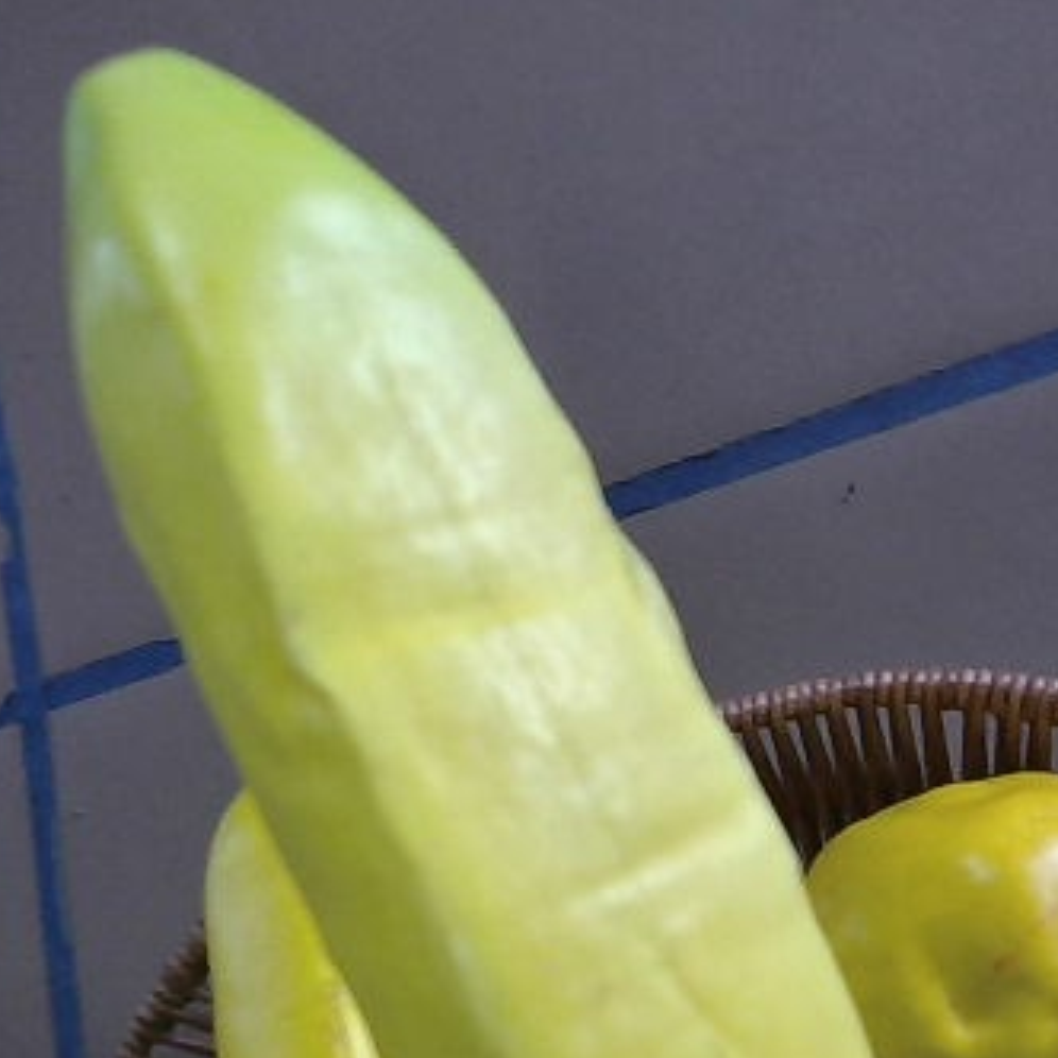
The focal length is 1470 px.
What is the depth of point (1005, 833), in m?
0.259
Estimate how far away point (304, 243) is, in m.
0.126
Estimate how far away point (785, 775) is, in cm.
31.9
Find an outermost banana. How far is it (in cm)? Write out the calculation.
Position in the image: (536, 849)
Edges: (301, 884), (710, 697)
Size in pixels = sqrt((710 - 301)^2 + (884 - 697)^2) = 450 px
True size ≈ 4.1 cm
Distance from the camera = focal length * true size / size in pixels = 1470 * 4.1 / 450 = 13.4 cm
